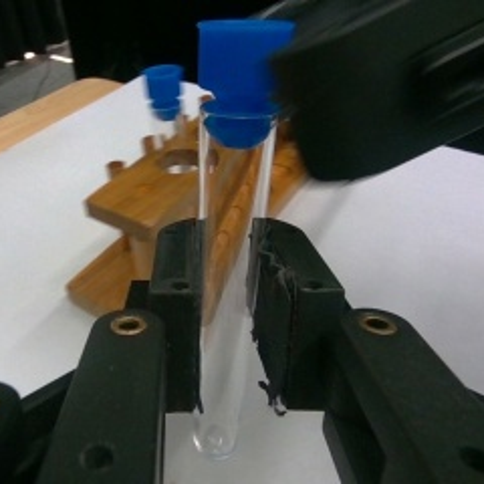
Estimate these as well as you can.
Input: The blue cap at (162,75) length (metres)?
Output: close to 0.022 metres
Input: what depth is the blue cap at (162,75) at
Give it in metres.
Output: It's roughly 0.180 metres from the lens.
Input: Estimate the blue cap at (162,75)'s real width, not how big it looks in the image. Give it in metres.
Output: 0.014 metres wide.
